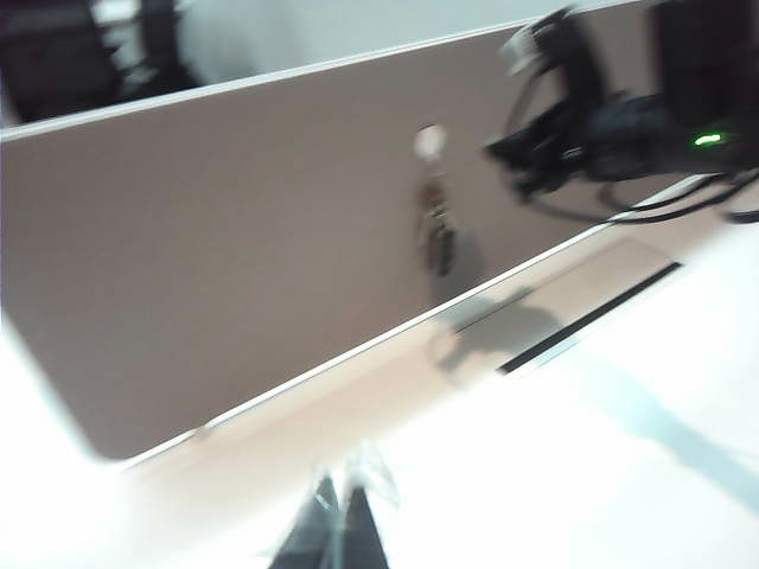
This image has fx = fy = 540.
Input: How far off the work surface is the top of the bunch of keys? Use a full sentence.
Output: The top of the bunch of keys is 10.3 inches above the work surface.
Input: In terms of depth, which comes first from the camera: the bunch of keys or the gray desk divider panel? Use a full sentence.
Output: Of the bunch of keys and the gray desk divider panel, nearest the camera position is the gray desk divider panel.
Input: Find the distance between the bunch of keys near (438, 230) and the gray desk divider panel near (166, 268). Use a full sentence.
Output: The distance from the bunch of keys near (438, 230) to the gray desk divider panel near (166, 268) is 11.9 inches.
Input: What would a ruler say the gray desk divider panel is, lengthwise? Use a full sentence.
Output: In real life, the gray desk divider panel is about 18.3 inches long.
